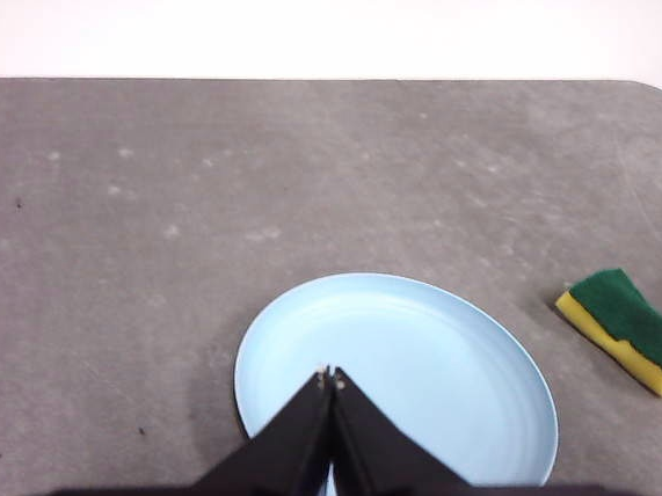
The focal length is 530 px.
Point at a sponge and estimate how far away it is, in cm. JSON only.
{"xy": [603, 306], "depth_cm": 41.0}
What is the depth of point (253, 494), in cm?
5.7
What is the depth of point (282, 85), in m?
0.749
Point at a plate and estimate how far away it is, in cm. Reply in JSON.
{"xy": [443, 370], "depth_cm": 37.0}
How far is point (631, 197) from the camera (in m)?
0.642
